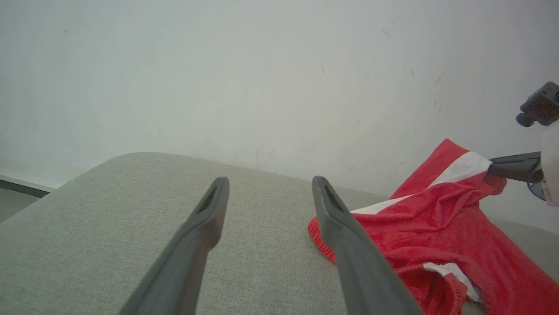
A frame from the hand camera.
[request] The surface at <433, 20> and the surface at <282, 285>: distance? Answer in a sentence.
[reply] A straight line from the surface at <433, 20> to the surface at <282, 285> would be 21.7 in long.
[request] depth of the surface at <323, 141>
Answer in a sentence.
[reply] The surface at <323, 141> lies at roughly 22.0 in from the camera.
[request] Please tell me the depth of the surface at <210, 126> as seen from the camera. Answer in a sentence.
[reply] The picture puts the surface at <210, 126> at a depth of 22.3 in.
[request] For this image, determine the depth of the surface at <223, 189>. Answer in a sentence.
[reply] The surface at <223, 189> has a depth from the camera of 3.7 in.
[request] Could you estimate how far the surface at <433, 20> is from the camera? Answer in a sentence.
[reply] By my estimate, the surface at <433, 20> is 16.5 in from the camera.
